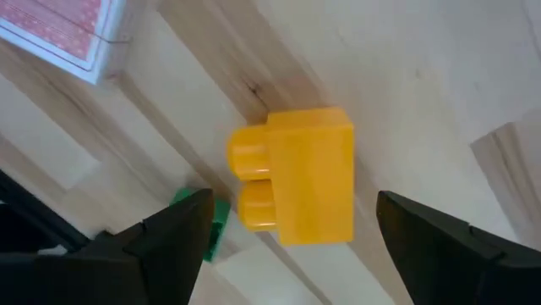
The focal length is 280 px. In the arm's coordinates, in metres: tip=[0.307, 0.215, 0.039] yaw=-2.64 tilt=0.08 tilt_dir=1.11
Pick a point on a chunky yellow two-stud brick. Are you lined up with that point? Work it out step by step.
Chunky yellow two-stud brick: at (295, 176)
Where the gripper would land: (297, 178)
Gap right in the picture ≈ -0.002 m
Gap up in the picture ≈ 0.001 m
Picture right, in the arm's axes = (cos(yaw), sin(yaw)) = (cos(-2.64), sin(-2.64)) = (-0.877, -0.481)
Picture up, in the arm's axes = (-sin(yaw), cos(yaw)) = (0.481, -0.877)
Move = gap right × picture right + gap up × picture up = -0.002 × (-0.877, -0.481) + 0.001 × (0.481, -0.877) = (0.002, 0.000) m
New position = tip + move = (0.307, 0.215) + (0.002, 0.000) = (0.309, 0.215) m
Length of the move = √(0.002² + 0.000²) = 0.002 m
Lined up (within 0.02 m)? 0.002 < 0.02, so yes
